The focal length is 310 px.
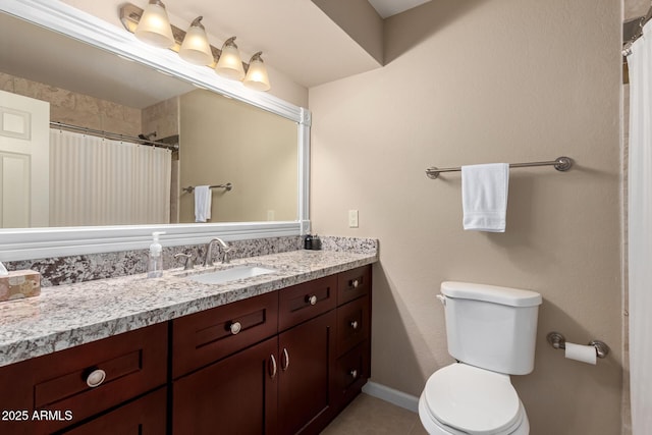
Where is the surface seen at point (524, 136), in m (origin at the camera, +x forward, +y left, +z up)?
(1.52, -0.98, 0.40)

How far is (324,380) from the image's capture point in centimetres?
155

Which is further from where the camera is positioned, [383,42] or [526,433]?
[383,42]

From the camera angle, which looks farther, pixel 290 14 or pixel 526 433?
pixel 290 14

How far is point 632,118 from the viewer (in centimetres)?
111

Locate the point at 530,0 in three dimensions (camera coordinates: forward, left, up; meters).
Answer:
(1.51, -1.00, 1.07)

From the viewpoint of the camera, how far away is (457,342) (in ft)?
4.91

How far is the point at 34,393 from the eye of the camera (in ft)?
2.19

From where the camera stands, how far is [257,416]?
3.86ft

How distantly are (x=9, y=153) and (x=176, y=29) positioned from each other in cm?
89

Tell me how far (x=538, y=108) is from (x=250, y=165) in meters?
1.60

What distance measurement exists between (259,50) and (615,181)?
1.90 m

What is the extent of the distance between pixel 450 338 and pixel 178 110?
1.77 m

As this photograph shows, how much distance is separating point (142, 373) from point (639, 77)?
186cm

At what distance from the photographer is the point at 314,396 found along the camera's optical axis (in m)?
1.48

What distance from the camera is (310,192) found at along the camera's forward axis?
2275 millimetres

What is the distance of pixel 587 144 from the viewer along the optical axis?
1.38m

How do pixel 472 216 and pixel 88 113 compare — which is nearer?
pixel 88 113

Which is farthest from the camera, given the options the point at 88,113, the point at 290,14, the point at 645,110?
the point at 290,14

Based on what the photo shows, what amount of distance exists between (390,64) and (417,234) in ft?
3.51

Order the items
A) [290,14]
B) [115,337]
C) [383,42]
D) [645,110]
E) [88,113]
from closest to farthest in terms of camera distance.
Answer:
[115,337], [645,110], [88,113], [290,14], [383,42]

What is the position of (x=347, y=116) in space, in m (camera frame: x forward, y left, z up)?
(2.08, -0.15, 0.68)

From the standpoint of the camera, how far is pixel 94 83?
4.14 feet
